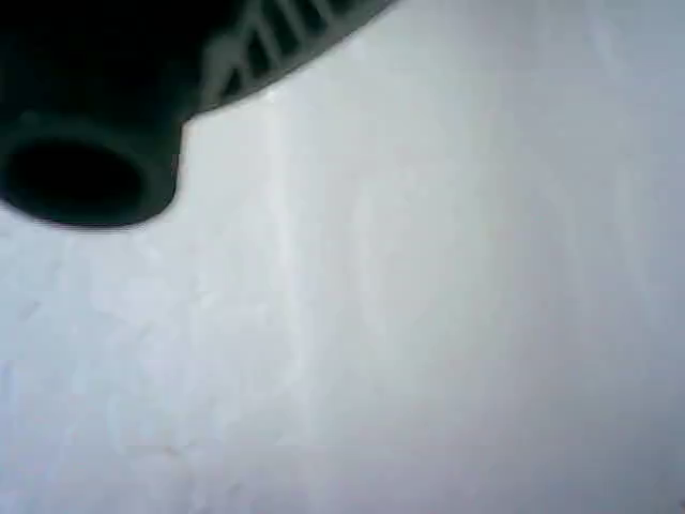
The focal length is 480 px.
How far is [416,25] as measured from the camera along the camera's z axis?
0.210 m

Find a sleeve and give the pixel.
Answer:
[87,172]

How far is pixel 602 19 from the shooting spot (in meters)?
0.208

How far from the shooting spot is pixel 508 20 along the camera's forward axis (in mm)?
209

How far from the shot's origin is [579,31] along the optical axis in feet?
0.686
